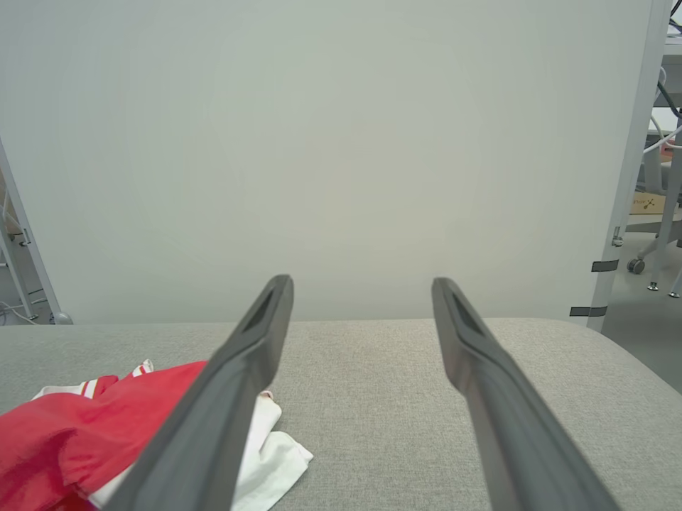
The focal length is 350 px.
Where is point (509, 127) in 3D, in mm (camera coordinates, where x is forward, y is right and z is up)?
(555, 275, 208)

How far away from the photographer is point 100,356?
0.441 metres

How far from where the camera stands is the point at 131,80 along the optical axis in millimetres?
617

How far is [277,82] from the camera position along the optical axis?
1.911 feet

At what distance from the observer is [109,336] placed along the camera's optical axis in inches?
19.46

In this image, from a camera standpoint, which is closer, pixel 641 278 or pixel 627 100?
pixel 627 100

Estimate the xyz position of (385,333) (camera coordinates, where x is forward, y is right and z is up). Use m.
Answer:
(0.477, 0.061, -0.108)

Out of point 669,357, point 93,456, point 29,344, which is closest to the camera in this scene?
point 93,456

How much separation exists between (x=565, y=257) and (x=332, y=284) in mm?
438

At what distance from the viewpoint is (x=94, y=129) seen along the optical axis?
2.173 feet

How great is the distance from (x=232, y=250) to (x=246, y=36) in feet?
1.257

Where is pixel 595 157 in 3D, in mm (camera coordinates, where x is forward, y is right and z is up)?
(553, 419, 162)

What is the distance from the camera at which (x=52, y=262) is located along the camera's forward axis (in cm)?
79.6

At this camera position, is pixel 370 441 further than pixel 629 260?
No

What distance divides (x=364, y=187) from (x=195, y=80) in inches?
13.56

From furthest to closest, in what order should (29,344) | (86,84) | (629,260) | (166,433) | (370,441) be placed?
(629,260), (86,84), (29,344), (370,441), (166,433)

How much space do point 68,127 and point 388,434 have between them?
78.7 cm

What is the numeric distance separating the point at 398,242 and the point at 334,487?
45.3 centimetres

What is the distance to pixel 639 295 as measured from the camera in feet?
4.619

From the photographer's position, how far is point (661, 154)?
54.51 inches

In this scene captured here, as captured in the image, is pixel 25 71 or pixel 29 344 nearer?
pixel 29 344

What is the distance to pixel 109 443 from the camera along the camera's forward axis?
0.729ft

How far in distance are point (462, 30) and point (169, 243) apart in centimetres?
66.0
